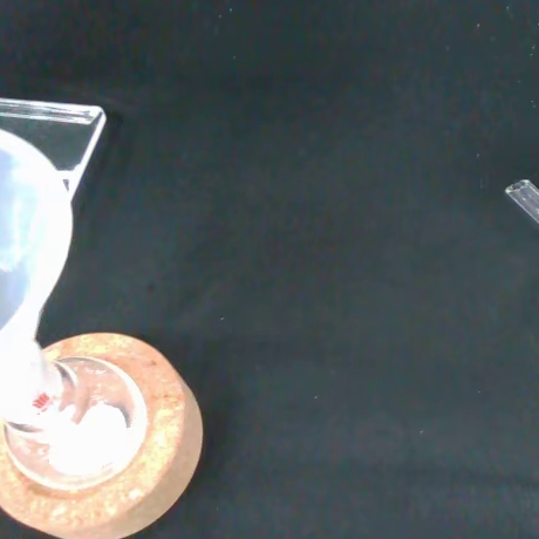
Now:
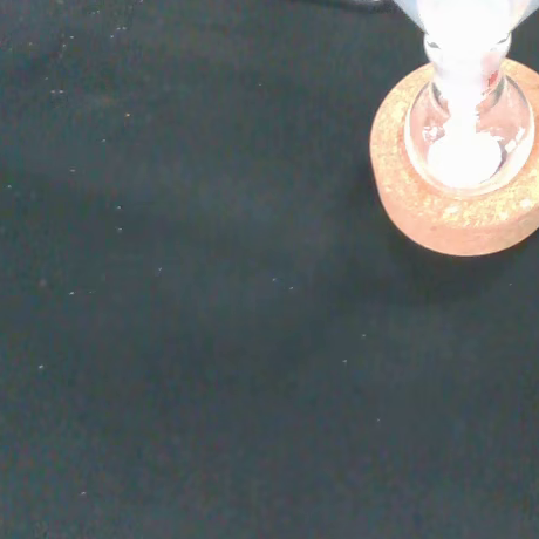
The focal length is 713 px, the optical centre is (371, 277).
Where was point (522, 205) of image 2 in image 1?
[131, 496]
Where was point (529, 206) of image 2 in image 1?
[139, 496]
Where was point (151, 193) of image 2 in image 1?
out of view
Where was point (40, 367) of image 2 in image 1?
out of view
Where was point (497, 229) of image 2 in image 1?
[111, 522]
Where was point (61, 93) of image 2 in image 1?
out of view
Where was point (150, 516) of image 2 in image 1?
out of view
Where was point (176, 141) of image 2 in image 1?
out of view
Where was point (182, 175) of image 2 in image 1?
out of view
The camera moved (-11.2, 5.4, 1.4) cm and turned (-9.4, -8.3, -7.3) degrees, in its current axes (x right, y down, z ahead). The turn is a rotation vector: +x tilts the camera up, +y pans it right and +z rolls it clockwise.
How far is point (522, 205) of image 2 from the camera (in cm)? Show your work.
In image 1: (131, 496)
Lens distortion: small
Corrected for the turn = (131, 496) rotated by (9.4, 8.3, 7.3) degrees = (230, 344)
Parallax in x = 230 - 522 = -292 px
Pixels from centre = 230 - 371 = -141 px
Depth = (focal length × move right - pixels from centre × move ahead) / parallax = (713 × (-11.2) - (-141) × 1.4) / (-292) = (-7985.6 - (-197.4)) / (-292) = -7788.2 / (-292) = 26.7 cm
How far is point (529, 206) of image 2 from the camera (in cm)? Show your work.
In image 1: (139, 496)
Lens distortion: small
Corrected for the turn = (139, 496) rotated by (9.4, 8.3, 7.3) degrees = (238, 345)
Parallax in x = 238 - 529 = -291 px
Pixels from centre = 238 - 371 = -133 px
Depth = (focal length × move right - pixels from centre × move ahead) / parallax = (713 × (-11.2) - (-133) × 1.4) / (-291) = (-7985.6 - (-186.2)) / (-291) = -7799.4 / (-291) = 26.8 cm
